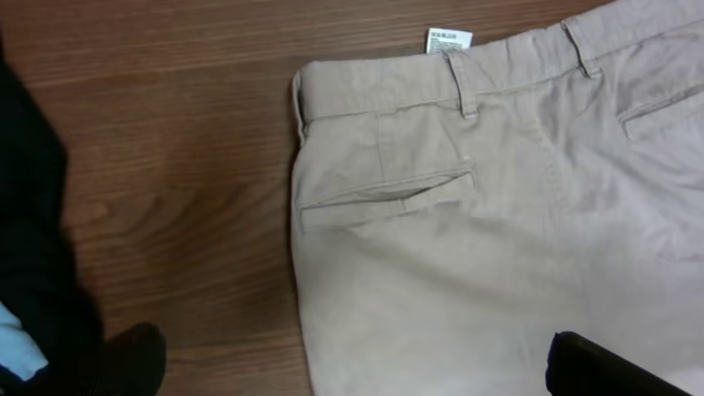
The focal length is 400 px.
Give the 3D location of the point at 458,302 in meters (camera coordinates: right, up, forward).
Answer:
(0.091, -0.089, 0.340)

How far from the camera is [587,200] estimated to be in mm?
343

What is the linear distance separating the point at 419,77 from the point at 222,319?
248 mm

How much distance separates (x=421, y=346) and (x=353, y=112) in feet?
0.669

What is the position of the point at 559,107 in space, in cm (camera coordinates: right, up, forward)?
(17.3, 7.6, 33.2)

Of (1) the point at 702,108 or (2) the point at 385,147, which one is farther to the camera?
(1) the point at 702,108

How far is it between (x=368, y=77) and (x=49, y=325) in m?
0.286

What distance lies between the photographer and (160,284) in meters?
0.315

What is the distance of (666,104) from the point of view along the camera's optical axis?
0.342m

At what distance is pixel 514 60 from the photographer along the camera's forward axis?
0.325 metres

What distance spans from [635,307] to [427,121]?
257 mm

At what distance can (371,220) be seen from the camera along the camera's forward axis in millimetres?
326

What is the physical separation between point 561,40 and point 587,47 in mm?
24

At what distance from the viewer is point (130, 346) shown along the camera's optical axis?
0.082m

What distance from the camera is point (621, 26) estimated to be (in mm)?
331

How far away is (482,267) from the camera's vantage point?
13.35 inches

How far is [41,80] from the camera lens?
11.54 inches

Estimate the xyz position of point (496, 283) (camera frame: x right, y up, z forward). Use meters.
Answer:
(0.123, -0.073, 0.342)

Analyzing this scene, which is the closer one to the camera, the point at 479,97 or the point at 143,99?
the point at 143,99

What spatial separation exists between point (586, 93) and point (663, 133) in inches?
3.22

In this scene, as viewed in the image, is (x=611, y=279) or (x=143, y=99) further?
(x=611, y=279)
